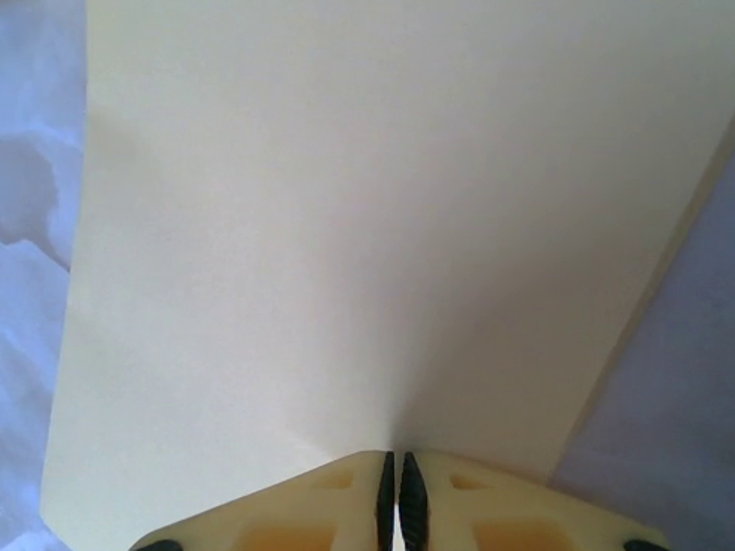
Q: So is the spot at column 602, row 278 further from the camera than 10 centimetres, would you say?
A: No.
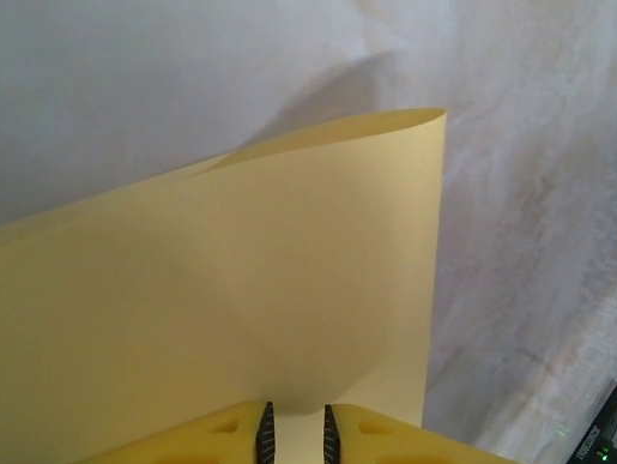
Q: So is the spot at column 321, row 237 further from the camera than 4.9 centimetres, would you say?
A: Yes.
